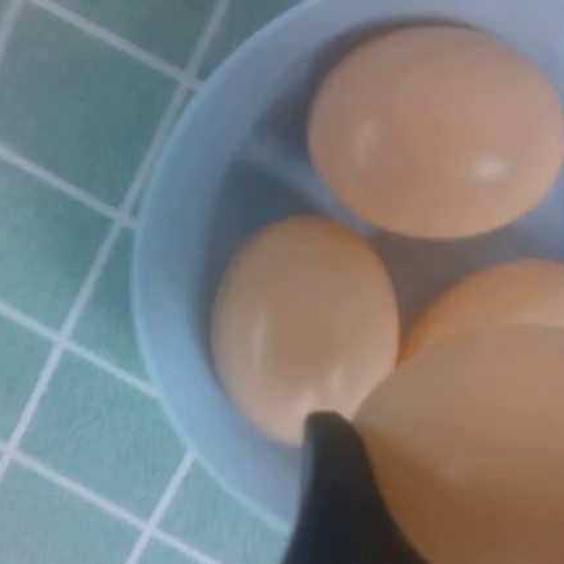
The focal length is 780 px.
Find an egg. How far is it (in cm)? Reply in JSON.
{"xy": [437, 126], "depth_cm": 15.8}
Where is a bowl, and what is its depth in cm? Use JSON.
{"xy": [235, 172], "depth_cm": 19.5}
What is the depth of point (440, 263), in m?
0.198
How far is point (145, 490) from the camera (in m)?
0.234
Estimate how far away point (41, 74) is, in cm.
21.1
